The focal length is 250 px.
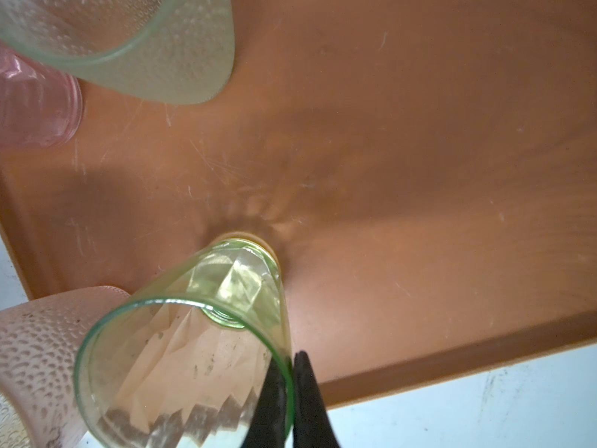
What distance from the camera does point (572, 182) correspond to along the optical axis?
0.147 meters

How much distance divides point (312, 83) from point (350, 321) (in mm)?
137

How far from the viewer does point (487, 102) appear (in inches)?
5.54

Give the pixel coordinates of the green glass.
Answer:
(185,349)

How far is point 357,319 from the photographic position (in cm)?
16.3

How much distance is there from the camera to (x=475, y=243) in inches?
6.05

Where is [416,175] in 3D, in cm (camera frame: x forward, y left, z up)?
(14.8, -6.8, 2.6)

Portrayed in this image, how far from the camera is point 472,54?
13.7 centimetres

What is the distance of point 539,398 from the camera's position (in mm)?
174

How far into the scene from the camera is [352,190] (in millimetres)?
150

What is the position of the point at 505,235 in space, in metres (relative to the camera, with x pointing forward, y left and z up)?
(0.153, -0.122, -0.006)

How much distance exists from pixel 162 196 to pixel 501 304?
0.219 metres

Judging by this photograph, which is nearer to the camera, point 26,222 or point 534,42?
point 534,42

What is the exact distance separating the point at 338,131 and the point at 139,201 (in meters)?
0.128

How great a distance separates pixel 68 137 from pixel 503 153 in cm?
25.5

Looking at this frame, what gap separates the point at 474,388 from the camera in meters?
0.174
